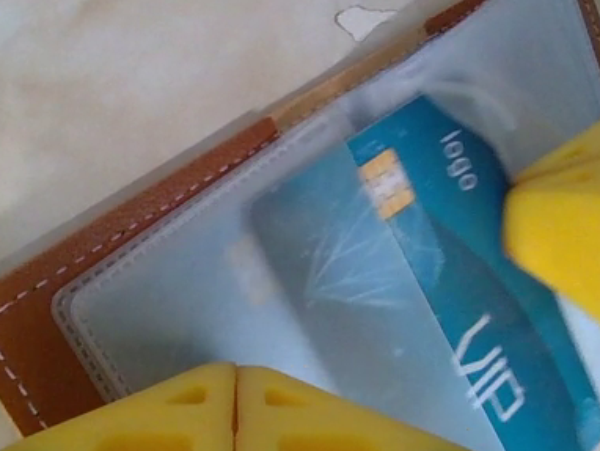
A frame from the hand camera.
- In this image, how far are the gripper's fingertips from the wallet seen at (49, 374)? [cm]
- 2.8 cm.
